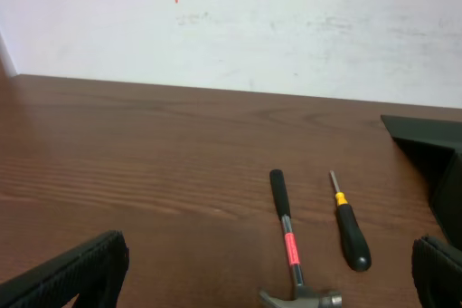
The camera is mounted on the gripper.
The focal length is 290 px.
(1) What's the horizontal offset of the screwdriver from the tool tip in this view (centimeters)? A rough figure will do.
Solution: Close to 8 cm to the right.
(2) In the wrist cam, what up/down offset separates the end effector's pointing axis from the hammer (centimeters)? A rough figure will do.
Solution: Estimate: 14 cm down.
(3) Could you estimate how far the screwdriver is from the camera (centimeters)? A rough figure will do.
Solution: 28 cm from the camera.
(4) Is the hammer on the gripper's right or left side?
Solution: Right.
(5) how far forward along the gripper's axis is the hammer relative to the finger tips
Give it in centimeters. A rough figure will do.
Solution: 9 cm ahead.
